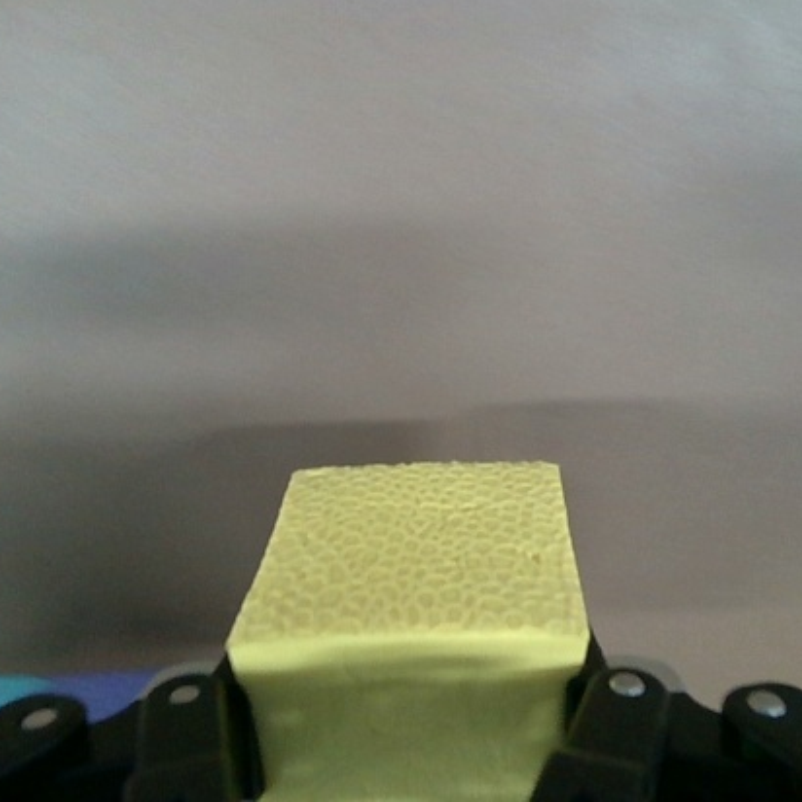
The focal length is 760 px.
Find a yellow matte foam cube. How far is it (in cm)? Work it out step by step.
Location: (411, 637)
Edges: (232, 632), (588, 632)
Size in pixels = 588 - 232 = 356 px
Actual size ≈ 5.7 cm
Distance = focal length · actual size / size in pixels = 760 · 5.7 / 356 = 12.2 cm
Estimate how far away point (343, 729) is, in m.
0.121
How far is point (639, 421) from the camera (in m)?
0.233
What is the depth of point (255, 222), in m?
0.219
